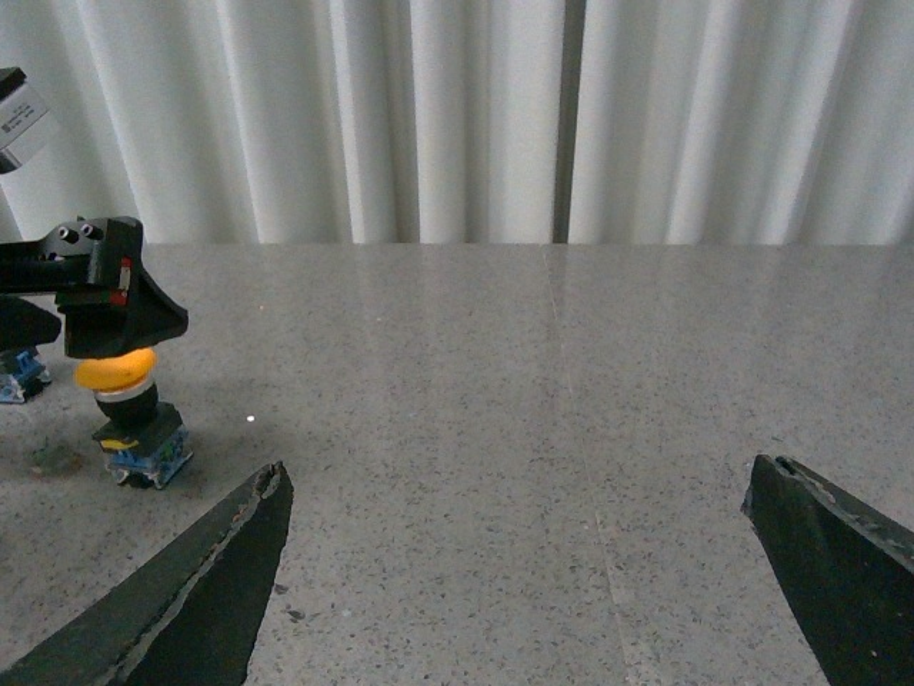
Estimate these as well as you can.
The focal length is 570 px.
Please estimate the fingertips' distance from the yellow button near (106, 375). Roughly is fine.
=> That's about 26 cm.
